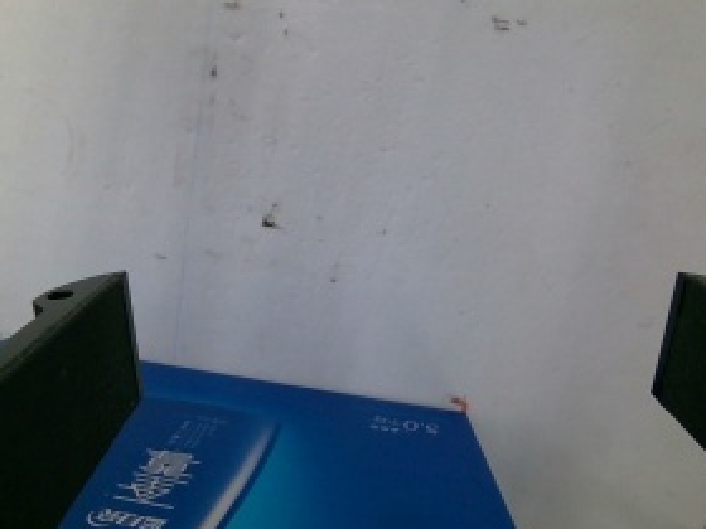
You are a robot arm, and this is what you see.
How far is the surface at 404,308 from the surface at 260,472 in centimeters?
11.1 centimetres.
Quick sanity check: the surface at 404,308 more than 15 centimetres out from the camera? Answer yes or no.
Yes.
What's the depth to the surface at 165,364 in centimeters?
28.3 centimetres.
How far apart, point to point, are the surface at 190,253 and the surface at 255,61 in centimeters?
9.8 centimetres.
